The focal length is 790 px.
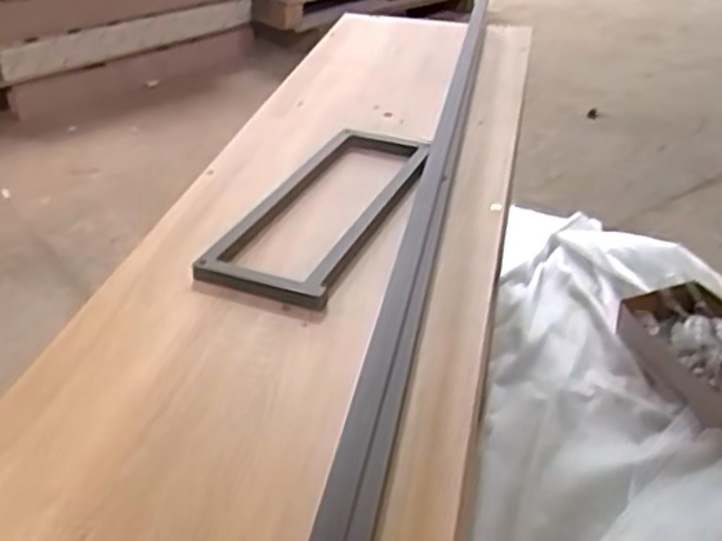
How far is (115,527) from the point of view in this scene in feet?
1.896

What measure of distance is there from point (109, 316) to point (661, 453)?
3.881 feet

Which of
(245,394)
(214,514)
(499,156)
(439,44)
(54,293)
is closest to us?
(214,514)

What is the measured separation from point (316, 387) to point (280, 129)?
0.615m

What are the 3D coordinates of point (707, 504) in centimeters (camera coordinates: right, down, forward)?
(63.9, 43.1, 143.5)

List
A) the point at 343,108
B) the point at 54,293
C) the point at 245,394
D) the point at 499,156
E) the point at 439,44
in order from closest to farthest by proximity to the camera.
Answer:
the point at 245,394, the point at 499,156, the point at 343,108, the point at 439,44, the point at 54,293

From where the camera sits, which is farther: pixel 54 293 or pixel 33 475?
pixel 54 293

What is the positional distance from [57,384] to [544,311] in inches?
59.59

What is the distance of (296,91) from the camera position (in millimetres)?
1418

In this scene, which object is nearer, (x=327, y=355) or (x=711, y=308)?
(x=327, y=355)

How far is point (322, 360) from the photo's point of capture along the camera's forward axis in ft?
2.476

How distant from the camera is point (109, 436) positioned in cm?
66.0

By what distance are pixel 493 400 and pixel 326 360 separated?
101.3 cm

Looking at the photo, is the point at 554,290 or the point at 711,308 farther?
the point at 554,290

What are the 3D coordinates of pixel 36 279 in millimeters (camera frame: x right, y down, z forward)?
(-892, 25, 2183)

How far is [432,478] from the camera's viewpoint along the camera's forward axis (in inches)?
23.82

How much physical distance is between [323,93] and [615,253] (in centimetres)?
110.1

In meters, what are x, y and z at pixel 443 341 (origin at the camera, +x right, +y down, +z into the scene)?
(0.081, 0.069, 0.766)

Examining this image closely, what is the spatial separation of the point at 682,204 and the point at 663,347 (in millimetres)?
1119

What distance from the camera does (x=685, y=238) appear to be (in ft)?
8.442

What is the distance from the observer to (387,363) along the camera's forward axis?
0.586 metres

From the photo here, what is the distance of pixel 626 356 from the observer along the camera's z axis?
1812 mm

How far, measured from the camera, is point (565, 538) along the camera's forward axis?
1376mm
